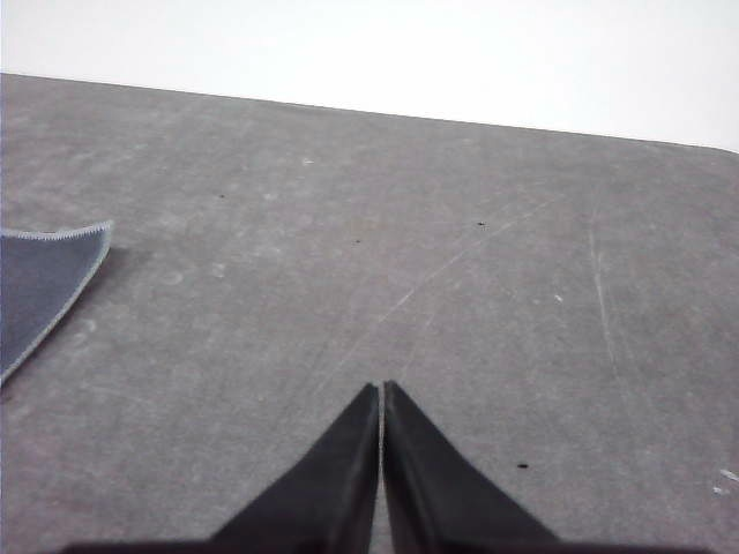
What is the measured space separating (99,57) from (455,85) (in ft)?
1.501

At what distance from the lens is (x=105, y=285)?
336mm

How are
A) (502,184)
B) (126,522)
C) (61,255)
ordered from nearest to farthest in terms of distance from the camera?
(126,522), (61,255), (502,184)

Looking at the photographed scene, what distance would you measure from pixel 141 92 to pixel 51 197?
11.70 inches

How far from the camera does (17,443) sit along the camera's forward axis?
9.22 inches

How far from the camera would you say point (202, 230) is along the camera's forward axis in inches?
15.89

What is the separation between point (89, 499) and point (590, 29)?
674 millimetres

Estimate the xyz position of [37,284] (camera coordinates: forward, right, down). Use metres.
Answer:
(0.327, -0.213, 0.006)

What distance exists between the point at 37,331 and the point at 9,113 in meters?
0.404

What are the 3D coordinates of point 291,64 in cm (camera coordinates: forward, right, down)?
(66.5, -11.2, -26.9)

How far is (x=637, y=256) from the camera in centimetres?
42.8

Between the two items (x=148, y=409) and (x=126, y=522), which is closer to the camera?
(x=126, y=522)

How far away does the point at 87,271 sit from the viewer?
339mm

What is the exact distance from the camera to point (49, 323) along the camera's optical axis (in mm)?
301

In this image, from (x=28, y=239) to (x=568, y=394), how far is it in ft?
1.211

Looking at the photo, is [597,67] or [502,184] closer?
[502,184]

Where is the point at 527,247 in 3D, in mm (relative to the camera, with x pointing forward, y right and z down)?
(425, 120, -23)

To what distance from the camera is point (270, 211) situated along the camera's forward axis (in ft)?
1.439

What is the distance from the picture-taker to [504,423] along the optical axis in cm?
26.9

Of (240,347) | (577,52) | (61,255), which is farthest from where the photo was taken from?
(577,52)

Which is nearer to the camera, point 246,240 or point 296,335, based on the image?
point 296,335

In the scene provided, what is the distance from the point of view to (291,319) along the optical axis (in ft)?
1.061

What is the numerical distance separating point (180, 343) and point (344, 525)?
251 millimetres
